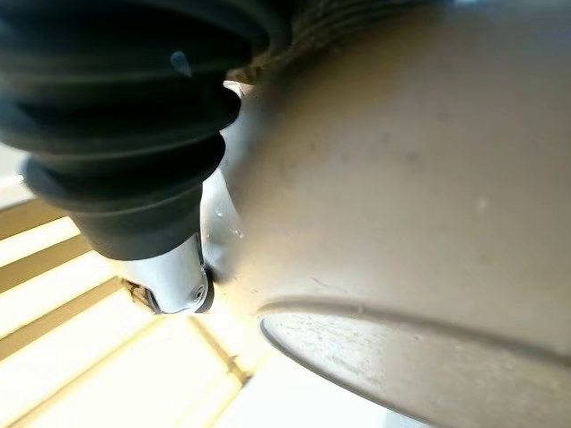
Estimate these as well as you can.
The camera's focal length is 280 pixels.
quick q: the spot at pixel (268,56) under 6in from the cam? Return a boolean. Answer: True
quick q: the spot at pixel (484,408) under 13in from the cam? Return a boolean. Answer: True
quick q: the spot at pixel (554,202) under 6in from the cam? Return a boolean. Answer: True
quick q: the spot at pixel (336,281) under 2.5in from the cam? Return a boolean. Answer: False
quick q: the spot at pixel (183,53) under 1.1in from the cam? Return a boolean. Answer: False
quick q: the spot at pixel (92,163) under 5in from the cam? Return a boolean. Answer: True
